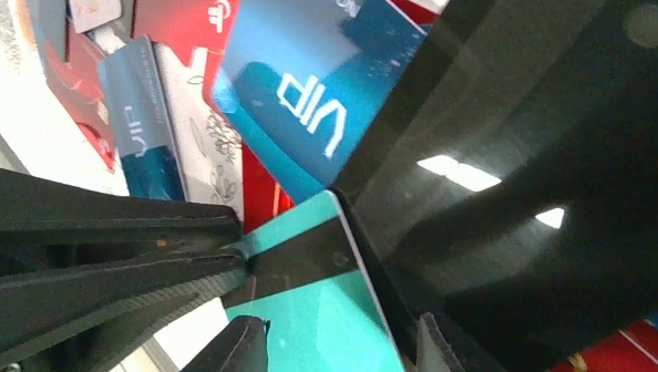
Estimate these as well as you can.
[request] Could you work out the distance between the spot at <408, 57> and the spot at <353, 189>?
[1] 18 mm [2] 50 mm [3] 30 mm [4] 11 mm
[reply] 3
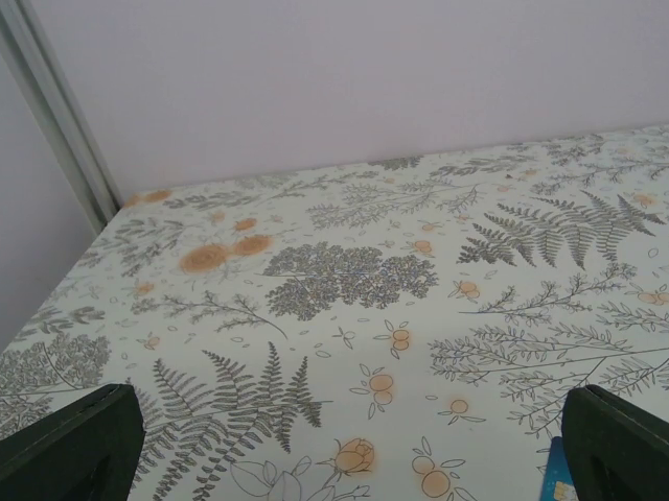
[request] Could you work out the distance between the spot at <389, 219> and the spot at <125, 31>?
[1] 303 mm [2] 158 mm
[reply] 1
